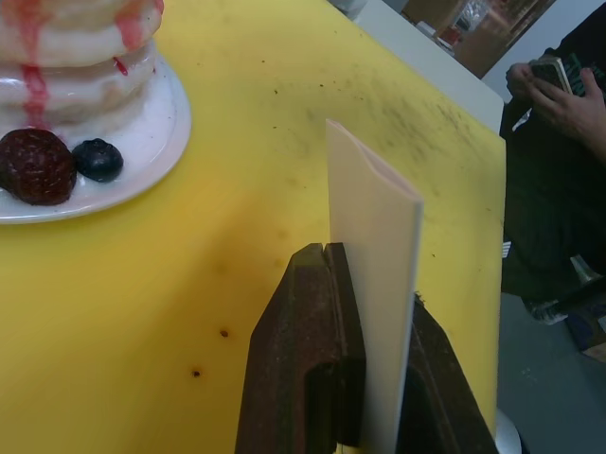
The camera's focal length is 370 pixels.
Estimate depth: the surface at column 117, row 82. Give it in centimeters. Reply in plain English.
From the lens, the surface at column 117, row 82 is about 11.1 cm away.
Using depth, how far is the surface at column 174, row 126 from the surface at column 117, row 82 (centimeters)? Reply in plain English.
The Euclidean distance from the surface at column 174, row 126 to the surface at column 117, row 82 measures 3.3 cm.
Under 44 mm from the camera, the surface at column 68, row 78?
no
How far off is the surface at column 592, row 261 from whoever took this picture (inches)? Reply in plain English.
The surface at column 592, row 261 lies at roughly 35.1 in from the camera.
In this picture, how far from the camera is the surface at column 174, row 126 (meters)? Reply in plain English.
The z-distance from the camera to the surface at column 174, row 126 is 0.143 m.
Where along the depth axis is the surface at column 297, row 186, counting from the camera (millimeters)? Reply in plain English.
The distance between the lens and the surface at column 297, row 186 is 175 mm.
